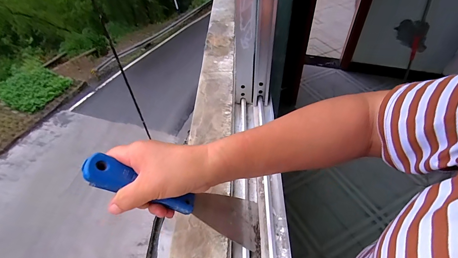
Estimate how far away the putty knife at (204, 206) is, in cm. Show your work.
Edge pixels: (85, 160), (257, 232)
Physical size parallel to the image plane ≈ 22.0 cm
Size in pixels = √((257 − 85)² + (232 − 160)²) = 186 px
Focal length ≈ 260 px
Distance = focal length × physical size ÷ size in pixels = 260 × 22.0 ÷ 186 = 30.8 cm
